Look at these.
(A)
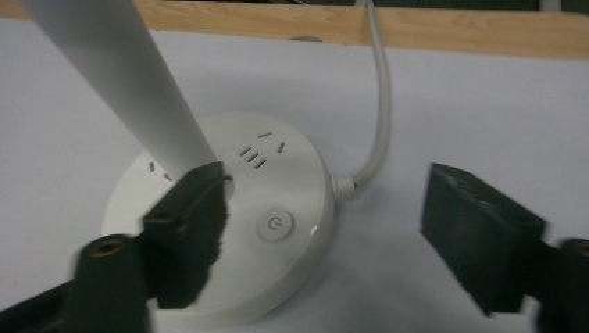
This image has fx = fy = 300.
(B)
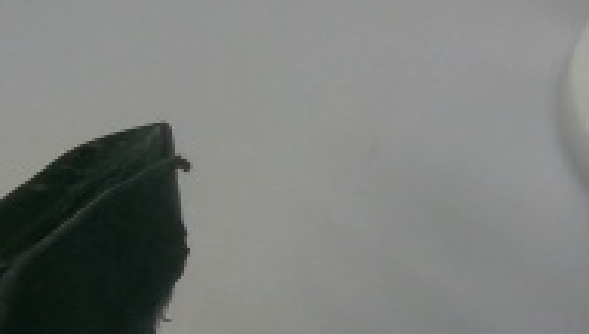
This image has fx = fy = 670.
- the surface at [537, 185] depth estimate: 21 centimeters.
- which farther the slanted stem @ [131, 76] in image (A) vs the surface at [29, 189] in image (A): The surface at [29, 189] in image (A).
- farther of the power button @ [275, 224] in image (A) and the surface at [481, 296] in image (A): The power button @ [275, 224] in image (A).
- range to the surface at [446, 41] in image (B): 27 centimeters.
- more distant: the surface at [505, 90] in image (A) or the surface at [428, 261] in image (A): The surface at [505, 90] in image (A).
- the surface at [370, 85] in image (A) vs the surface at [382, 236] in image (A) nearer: The surface at [382, 236] in image (A).
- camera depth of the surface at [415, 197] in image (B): 23 centimeters.
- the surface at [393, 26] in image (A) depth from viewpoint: 28 centimeters.
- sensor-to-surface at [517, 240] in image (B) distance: 20 centimeters.
